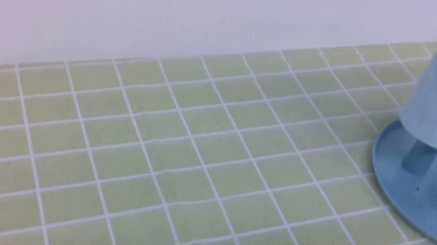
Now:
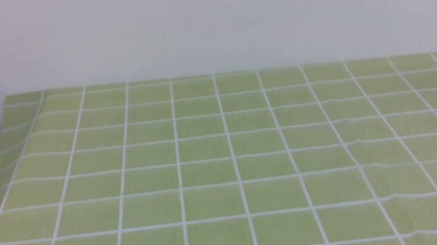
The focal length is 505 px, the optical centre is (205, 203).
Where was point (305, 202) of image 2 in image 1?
out of view
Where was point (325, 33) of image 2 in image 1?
[147, 66]
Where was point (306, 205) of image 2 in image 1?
out of view
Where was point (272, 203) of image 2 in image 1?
out of view
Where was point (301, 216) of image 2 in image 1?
out of view
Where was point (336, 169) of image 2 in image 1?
out of view
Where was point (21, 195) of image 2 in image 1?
out of view
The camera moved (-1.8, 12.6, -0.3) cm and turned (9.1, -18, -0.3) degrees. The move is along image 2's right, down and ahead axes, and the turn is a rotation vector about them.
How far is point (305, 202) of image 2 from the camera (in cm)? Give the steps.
Same point in image 1: out of view, so can't triangulate
Depth by eye ≈ 35.4 cm
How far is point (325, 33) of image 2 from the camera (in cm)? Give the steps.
Same point in image 1: (147, 66)
Lens distortion: small
Corrected for the turn = (147, 66) rotated by (-9.1, 18, 0.3) degrees = (307, 149)
Shift in y = 149 - 33 = 116 px
Pixels from centre = 149 - 203 = -54 px
Depth = (focal length * move down - pixels from centre * move ahead) / shift = (505 * 12.6 - (-54) * (-0.3)) / 116 = (6363 - 16.2) / 116 = 6346.8 / 116 = 54.7 cm
